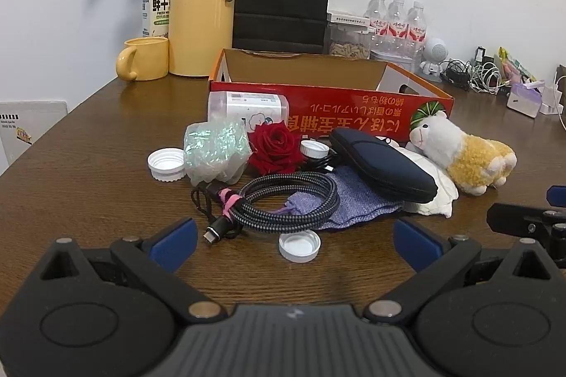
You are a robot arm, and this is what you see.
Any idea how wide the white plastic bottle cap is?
3.1cm
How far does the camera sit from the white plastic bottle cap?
21.1cm
